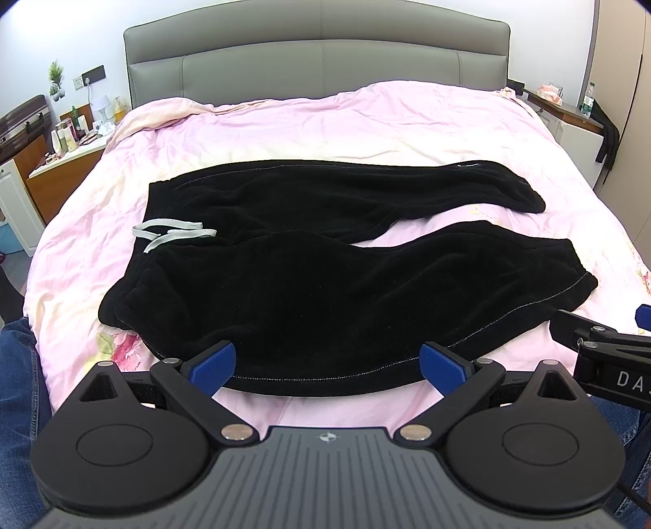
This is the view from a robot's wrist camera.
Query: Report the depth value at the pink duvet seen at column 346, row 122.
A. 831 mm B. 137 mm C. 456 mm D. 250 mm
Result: A.
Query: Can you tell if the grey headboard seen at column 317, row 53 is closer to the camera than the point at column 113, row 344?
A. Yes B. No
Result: B.
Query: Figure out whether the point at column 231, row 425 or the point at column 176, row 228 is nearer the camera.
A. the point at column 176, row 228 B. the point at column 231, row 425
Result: B.
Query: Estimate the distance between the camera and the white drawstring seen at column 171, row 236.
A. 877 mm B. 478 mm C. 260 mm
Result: B.
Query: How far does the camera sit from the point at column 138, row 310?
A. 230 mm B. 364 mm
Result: B.
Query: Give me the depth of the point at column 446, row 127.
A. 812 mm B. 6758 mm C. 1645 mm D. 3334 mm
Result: A.
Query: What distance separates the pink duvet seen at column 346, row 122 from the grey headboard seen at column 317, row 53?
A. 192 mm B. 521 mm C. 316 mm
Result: B.
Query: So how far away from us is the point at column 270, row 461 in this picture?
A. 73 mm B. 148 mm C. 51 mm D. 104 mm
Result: C.
